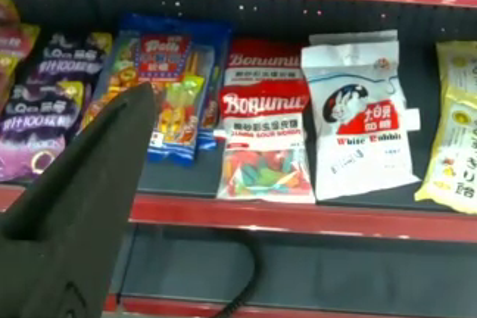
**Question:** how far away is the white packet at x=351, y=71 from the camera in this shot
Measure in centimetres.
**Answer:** 68.4 cm

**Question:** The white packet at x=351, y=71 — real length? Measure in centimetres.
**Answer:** 21.1 cm

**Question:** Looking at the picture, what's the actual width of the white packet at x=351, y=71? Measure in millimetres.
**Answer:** 123 mm

